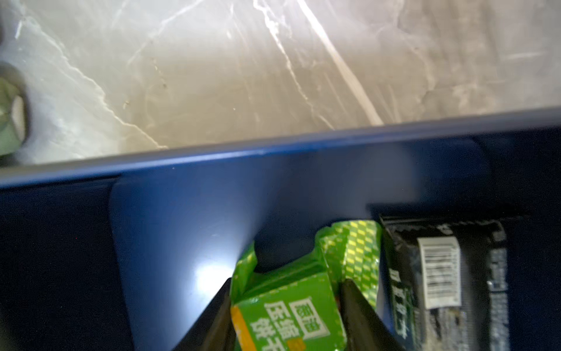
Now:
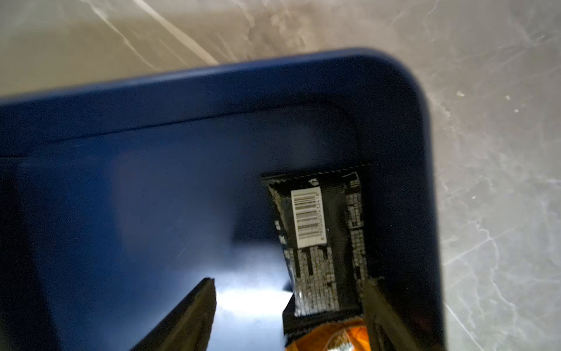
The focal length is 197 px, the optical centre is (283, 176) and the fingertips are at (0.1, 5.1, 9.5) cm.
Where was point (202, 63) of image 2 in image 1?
[363, 114]
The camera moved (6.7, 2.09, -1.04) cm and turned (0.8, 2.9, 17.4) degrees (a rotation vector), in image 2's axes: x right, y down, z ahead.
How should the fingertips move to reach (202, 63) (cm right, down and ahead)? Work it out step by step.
Match in image 1: (363, 114)
Lens distortion: small
Without the rotation = (363, 114) rotated by (-0.8, -2.9, -17.4) degrees = (330, 99)
Parallax in x = 330 - 202 = 128 px
Pixels from centre = 330 - 283 = 47 px
Depth = (focal length · move right - pixels from centre · move ahead) / parallax = (197 · 6.7 - 47 · (-1.04)) / 128 = (1319.9 - (-48.88)) / 128 = 1368.78 / 128 = 10.7 cm
Right of the camera ≈ -4.4 cm
Down from the camera ≈ -5.7 cm
Offset = (right, down, depth) - fingertips = (-4.4, -5.7, 10.7) - (0.1, 5.1, 9.5) = (-4.5, -10.8, 1.2) cm
Between the fingers? no
